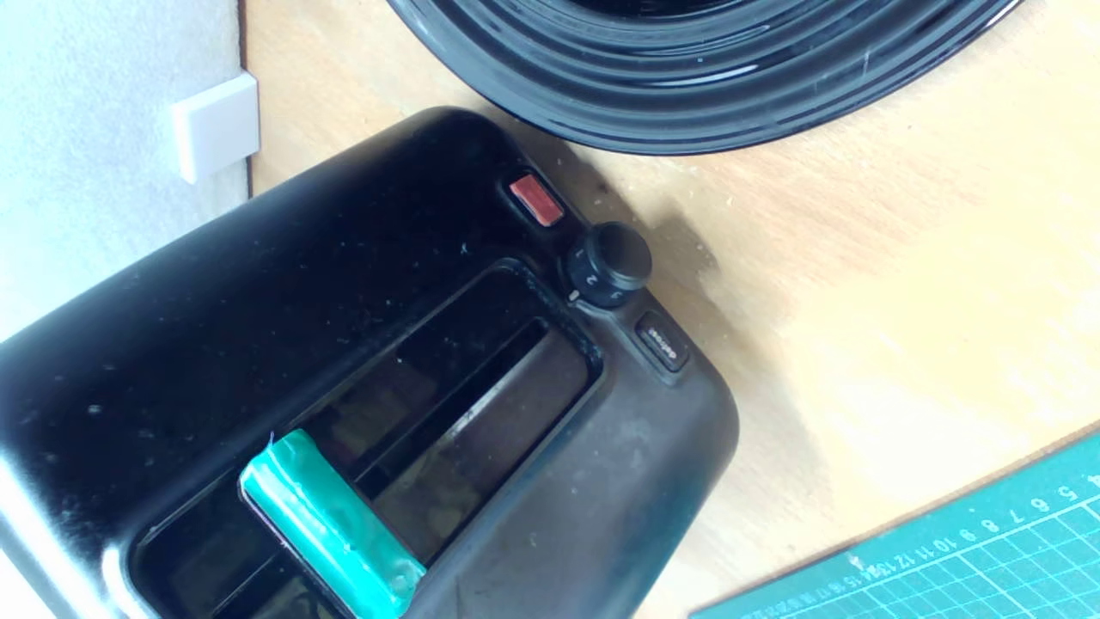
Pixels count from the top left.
> Is the black knob at 608,263 more than 2 centimeters wide?
yes
> To be placed on the small dark button at 658,334, does the red button at 528,190 have to go down or up in the frame?
down
> how far and which way, in camera directions (left/right, up/down, forward/back), is the black knob at 608,263 from the red button at 528,190? Answer in centimeters. Use signs: + is right and up and forward.
3.4, -3.5, -2.0
